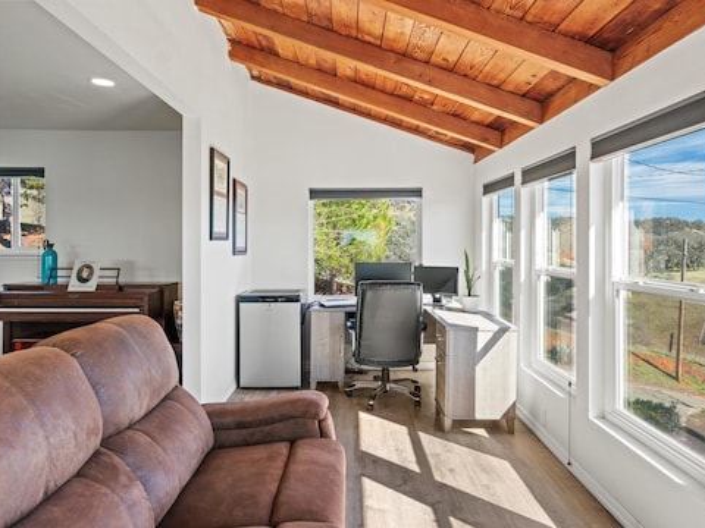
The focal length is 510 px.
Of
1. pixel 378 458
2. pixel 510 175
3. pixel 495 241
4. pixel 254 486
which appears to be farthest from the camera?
pixel 495 241

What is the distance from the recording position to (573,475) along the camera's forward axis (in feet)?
9.54

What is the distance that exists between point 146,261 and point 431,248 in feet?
9.41

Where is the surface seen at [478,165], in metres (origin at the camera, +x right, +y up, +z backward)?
(1.31, 1.03, -5.29)

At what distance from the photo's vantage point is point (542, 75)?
123 inches

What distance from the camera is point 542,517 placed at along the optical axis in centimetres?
247

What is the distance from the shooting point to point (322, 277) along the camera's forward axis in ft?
18.1

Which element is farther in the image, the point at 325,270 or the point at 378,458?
the point at 325,270

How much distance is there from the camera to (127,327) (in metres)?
1.97

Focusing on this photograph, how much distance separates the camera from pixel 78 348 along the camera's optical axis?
163cm

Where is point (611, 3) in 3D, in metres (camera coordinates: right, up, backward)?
(1.13, 1.13, -2.20)

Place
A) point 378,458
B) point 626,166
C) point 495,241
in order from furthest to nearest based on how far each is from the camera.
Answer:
point 495,241 > point 378,458 > point 626,166

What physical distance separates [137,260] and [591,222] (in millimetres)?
3996

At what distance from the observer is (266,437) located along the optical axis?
2.25 meters

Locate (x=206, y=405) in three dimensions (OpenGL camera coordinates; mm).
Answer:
(-677, -657, -2386)

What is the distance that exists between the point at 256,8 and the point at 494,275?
123 inches

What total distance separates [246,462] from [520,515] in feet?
4.61

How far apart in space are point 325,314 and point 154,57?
278cm

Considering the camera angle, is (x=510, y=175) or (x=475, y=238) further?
(x=475, y=238)

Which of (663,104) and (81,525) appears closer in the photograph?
(81,525)

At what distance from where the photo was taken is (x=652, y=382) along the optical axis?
2.42 metres

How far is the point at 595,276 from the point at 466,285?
260 centimetres

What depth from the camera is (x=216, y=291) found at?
3881 mm
